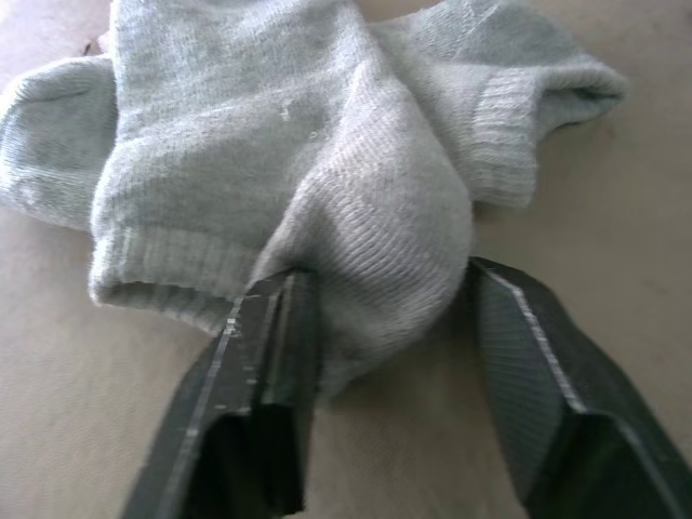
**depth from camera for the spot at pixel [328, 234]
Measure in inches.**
Approx. 3.4 inches

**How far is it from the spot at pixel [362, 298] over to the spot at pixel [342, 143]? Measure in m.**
Approx. 0.037 metres

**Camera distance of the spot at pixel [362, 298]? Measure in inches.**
Approx. 3.5 inches

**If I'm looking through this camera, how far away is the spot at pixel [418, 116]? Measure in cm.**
Approx. 10.1 centimetres

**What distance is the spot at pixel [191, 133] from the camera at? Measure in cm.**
Approx. 10.5 centimetres

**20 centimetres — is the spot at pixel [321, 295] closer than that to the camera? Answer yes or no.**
Yes

